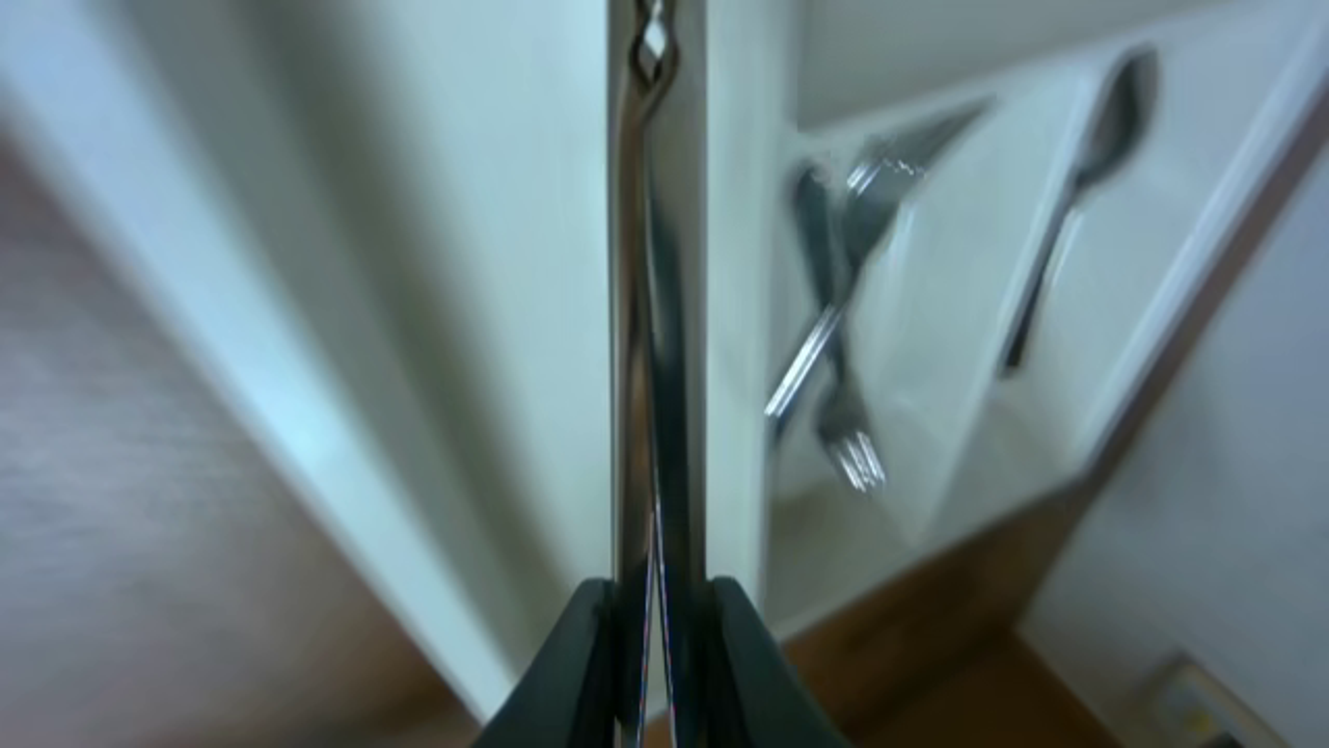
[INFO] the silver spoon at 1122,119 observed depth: 25.7 centimeters.
